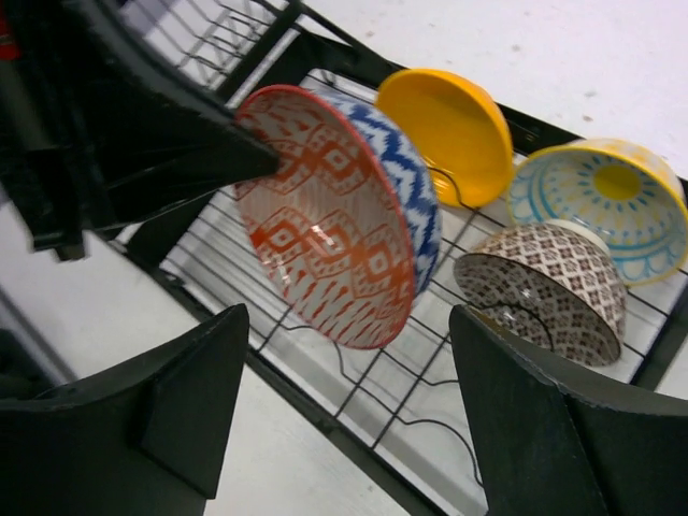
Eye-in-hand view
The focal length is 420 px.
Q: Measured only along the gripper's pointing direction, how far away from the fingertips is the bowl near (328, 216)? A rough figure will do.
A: Along the gripper's pointing direction, the bowl near (328, 216) lies ahead of the fingertips by 3 in.
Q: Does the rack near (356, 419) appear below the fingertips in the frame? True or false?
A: True.
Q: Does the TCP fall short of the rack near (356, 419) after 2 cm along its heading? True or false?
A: true
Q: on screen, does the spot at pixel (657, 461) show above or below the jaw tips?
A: In the picture, the spot at pixel (657, 461) is below the jaw tips.
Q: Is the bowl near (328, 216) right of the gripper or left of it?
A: Compared with the jaws, the bowl near (328, 216) is off to the left.
